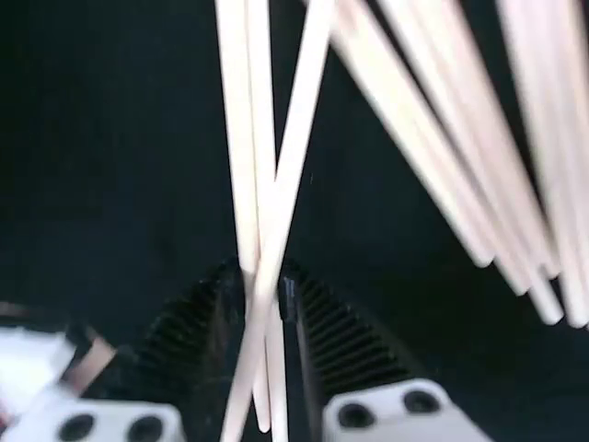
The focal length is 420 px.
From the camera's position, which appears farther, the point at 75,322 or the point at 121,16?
the point at 75,322

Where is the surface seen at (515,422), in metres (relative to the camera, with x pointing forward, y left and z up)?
(0.192, -0.104, -0.095)

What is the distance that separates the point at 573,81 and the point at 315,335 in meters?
0.102

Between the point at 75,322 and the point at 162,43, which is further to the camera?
the point at 75,322

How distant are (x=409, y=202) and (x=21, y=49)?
0.409 ft

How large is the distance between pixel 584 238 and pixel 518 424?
0.103 meters

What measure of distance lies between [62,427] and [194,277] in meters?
0.084

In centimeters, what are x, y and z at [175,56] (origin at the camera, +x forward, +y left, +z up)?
(11.8, 3.2, 4.5)

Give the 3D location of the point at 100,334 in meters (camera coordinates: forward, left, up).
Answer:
(0.168, 0.075, -0.048)

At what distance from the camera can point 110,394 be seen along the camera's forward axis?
8.1 cm

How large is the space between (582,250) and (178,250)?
140mm

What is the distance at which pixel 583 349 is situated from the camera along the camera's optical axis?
0.556ft

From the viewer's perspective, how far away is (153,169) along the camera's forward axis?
0.134 m

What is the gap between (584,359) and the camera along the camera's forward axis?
172 millimetres

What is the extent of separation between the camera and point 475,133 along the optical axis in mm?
126

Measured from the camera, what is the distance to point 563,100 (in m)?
0.121

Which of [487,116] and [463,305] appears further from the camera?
[463,305]

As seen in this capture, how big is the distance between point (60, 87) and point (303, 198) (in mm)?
80

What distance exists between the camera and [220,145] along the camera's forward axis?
0.427ft

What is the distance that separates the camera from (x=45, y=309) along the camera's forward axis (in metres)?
0.162

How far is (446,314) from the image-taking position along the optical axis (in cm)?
15.9
